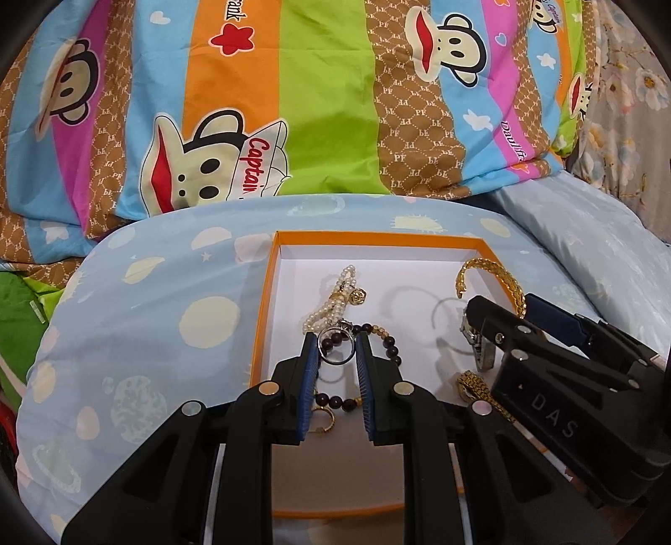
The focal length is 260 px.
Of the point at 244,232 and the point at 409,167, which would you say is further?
the point at 409,167

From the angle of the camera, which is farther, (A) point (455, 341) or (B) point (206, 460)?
(A) point (455, 341)

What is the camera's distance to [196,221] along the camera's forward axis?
0.267 meters

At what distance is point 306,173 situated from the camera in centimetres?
33.4

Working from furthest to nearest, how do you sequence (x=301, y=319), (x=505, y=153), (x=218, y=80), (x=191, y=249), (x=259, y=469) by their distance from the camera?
(x=505, y=153) → (x=218, y=80) → (x=191, y=249) → (x=301, y=319) → (x=259, y=469)

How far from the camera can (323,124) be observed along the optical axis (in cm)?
31.5

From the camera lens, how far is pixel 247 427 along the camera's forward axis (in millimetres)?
58

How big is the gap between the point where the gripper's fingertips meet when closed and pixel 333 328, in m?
0.048

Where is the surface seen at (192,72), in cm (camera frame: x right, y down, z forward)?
(-19.3, -27.0, 22.8)

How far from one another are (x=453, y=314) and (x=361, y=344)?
124mm

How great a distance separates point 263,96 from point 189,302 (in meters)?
0.283

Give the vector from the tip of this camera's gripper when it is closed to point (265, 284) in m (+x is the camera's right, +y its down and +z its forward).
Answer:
(-0.047, -0.027, 0.041)

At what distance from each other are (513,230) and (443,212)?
0.126m

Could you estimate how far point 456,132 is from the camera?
35.4 cm

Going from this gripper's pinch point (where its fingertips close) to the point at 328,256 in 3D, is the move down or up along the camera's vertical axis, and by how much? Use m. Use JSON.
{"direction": "up", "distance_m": 0.049}

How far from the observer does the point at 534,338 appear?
0.269 ft

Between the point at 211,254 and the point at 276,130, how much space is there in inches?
7.62

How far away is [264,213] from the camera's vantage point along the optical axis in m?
0.290

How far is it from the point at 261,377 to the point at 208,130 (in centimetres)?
30.8

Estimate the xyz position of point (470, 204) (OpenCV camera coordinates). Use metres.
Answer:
(0.226, -0.114, 0.382)

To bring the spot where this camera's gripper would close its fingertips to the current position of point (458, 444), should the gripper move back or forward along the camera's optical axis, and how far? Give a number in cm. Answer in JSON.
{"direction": "back", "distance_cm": 7.0}

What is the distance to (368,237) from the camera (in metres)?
0.230

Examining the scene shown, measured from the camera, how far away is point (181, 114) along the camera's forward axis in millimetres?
245

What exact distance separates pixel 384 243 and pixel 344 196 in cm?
11.6

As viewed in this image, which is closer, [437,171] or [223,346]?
[223,346]

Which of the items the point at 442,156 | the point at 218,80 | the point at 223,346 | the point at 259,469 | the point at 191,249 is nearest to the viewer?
the point at 259,469

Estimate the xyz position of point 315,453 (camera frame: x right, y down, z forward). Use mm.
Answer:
(-11, 102, 119)
